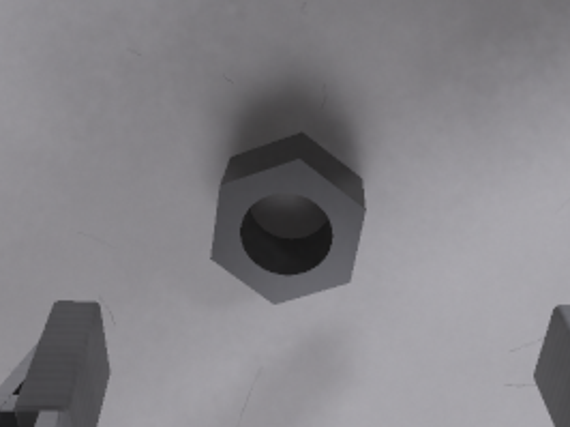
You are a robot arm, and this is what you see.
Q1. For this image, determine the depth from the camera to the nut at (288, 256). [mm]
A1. 162 millimetres

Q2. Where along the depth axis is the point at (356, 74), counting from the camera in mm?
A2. 149 millimetres

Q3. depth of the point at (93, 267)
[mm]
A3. 177 millimetres

